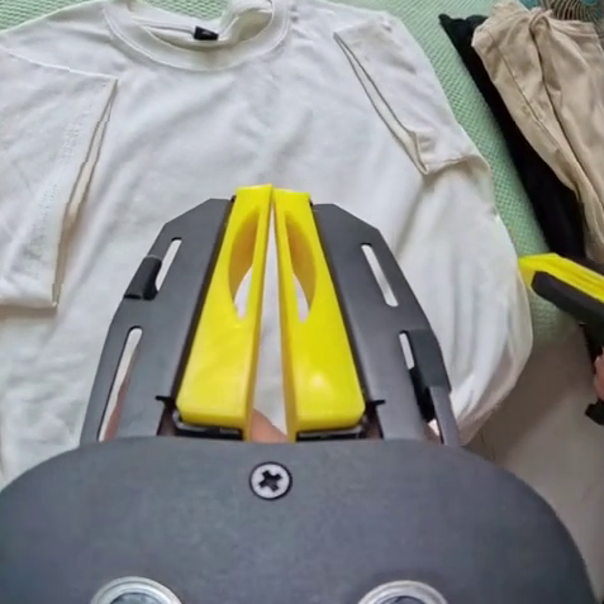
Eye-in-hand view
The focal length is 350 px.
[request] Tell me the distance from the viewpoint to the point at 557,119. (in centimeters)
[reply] 31.6
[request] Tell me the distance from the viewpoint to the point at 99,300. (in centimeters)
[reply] 22.3
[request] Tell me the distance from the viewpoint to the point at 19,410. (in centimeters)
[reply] 19.8
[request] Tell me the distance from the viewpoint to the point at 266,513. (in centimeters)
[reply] 5.2
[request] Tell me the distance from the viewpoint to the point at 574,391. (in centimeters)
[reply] 116.8
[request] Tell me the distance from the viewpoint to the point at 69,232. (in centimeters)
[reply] 21.5
